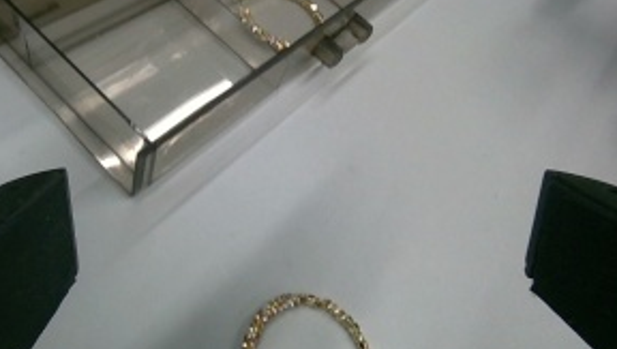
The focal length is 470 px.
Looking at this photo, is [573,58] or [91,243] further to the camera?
[573,58]

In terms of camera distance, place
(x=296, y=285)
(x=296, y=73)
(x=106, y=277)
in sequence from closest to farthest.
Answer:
(x=106, y=277) < (x=296, y=285) < (x=296, y=73)

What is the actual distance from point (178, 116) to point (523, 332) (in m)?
0.159

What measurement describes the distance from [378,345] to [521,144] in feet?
0.444

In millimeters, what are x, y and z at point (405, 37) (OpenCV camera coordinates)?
(52, -75, 256)

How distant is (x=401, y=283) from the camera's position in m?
0.183

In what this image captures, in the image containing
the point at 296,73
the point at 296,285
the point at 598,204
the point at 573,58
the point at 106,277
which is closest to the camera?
the point at 598,204

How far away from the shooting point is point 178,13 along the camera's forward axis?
0.687ft

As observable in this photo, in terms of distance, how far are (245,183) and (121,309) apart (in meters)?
0.064

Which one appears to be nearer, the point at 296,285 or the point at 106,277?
the point at 106,277

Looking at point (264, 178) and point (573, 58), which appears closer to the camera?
point (264, 178)

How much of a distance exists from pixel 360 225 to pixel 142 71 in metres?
0.110

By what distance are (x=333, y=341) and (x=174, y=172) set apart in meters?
0.083

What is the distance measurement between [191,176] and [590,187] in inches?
5.06

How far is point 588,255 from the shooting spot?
0.080 metres

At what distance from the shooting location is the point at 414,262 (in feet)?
0.622

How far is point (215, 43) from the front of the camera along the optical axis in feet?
0.682

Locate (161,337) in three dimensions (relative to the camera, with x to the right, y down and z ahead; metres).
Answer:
(-0.046, 0.051, 0.144)

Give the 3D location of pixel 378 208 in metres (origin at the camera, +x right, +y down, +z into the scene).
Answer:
(0.028, 0.014, 0.196)

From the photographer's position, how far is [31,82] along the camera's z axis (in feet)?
0.540

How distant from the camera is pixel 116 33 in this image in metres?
0.192

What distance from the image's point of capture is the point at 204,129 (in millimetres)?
166

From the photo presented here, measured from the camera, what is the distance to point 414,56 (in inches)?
9.88
